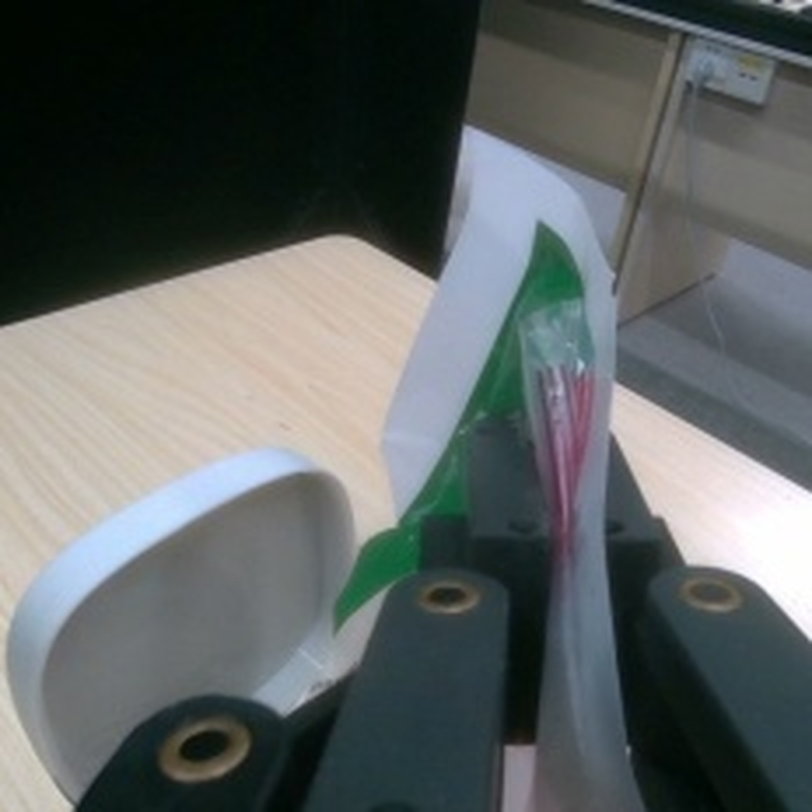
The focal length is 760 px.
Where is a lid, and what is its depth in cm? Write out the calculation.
Position in the image: (187, 607)
Edges: (11, 691), (354, 542)
Size in pixels = sqrt((354 - 11)^2 + (691 - 542)^2) = 374 px
Real size: about 8.1 cm
Distance = focal length * real size / size in pixels = 760 * 8.1 / 374 = 16.5 cm
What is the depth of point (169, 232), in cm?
104.5
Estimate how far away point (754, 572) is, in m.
0.403
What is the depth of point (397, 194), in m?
1.364
